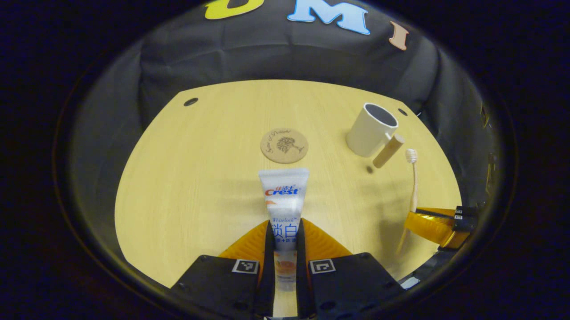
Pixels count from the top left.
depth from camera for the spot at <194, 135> 29.4 centimetres
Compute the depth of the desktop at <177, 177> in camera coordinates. 22.2 centimetres
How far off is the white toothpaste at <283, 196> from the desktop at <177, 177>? 24.1 centimetres
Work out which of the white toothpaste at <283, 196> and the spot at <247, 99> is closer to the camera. the white toothpaste at <283, 196>
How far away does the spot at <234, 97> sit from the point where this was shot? 40.7 centimetres
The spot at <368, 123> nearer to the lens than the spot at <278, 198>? no
